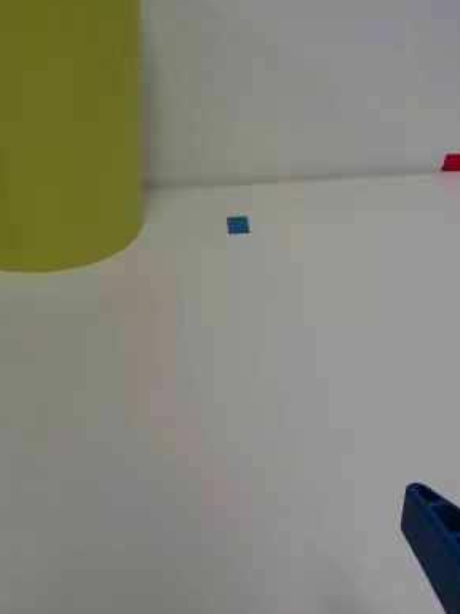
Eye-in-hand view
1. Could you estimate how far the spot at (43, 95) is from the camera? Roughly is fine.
430 mm
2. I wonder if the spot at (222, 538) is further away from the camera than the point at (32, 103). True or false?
false
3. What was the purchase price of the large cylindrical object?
The price of the cylindrical object cannot be determined from the photo.
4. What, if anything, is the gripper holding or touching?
Nothing visible
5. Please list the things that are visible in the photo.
Yellow-green cylinder, blue square, red object, blue gripper part, white surface
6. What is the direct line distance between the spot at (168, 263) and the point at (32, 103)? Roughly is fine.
161 mm
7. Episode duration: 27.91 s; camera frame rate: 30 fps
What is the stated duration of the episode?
27.91 s
